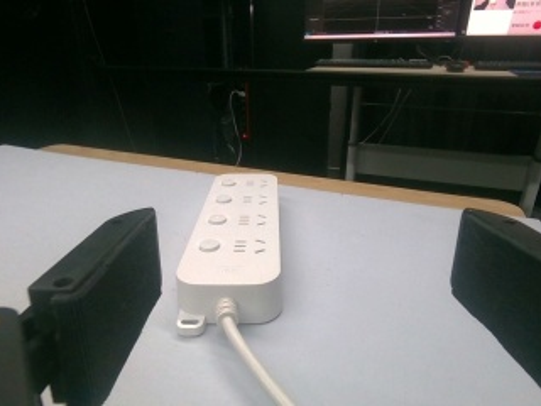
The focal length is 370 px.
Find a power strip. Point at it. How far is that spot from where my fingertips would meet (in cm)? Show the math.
Where the fingertips would meet: pixel (294, 224), depth ≈ 11.2 cm
Power strip: pixel (232, 246), depth ≈ 26.8 cm
Forward = object depth − fingertip depth = 26.8 − 11.2 = 15.6 cm
Right of the fingertips ≈ -3.2 cm
Down from the fingertips ≈ 2.5 cm
Straight-line distance = √(forward² + right² + down²) = √(15.6² + (-3.2)² + 2.5²) = 16.1 cm
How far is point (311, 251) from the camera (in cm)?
32.0
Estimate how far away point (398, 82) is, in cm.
107.9
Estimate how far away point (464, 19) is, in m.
1.459
